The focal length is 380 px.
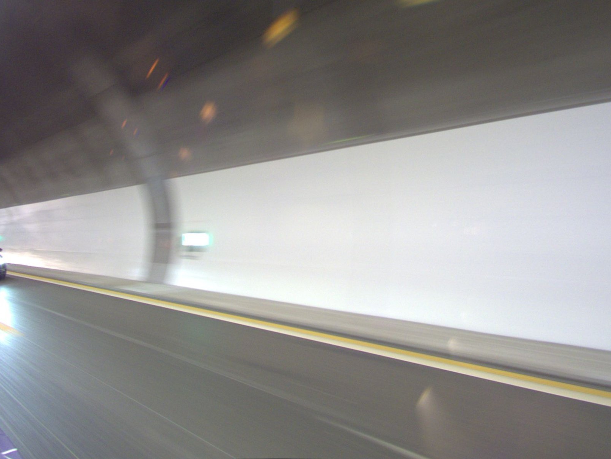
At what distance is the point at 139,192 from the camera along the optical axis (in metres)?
11.8

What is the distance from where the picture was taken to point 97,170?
12.8 m

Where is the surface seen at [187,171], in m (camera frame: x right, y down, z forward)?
(-3.20, -1.50, 10.08)

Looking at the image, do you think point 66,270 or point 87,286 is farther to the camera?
point 66,270

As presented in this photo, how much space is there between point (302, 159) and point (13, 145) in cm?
1426

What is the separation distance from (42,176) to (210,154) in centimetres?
1084

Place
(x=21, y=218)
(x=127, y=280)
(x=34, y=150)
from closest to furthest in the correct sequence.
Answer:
(x=127, y=280) → (x=34, y=150) → (x=21, y=218)

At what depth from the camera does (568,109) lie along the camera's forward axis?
5120 mm

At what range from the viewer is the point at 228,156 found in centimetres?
891

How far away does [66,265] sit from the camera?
1540 cm

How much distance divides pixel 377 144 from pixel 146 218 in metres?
8.22

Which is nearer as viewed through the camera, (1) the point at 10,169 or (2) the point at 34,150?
(2) the point at 34,150

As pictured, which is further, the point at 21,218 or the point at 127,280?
the point at 21,218

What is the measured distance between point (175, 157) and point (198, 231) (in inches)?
80.2

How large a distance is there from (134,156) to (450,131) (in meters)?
8.97

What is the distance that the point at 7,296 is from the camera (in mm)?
9021

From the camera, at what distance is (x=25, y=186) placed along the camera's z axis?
17275mm

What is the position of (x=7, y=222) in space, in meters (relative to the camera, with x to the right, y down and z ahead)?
(-17.08, -0.39, 20.73)

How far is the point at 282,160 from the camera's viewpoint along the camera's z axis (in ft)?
26.5

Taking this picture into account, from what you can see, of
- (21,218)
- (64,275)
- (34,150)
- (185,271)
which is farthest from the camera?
(21,218)

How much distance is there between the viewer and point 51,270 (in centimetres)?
1581

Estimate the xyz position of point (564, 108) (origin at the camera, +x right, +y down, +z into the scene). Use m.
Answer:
(3.34, -1.52, 5.17)

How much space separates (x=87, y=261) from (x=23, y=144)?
17.4 ft
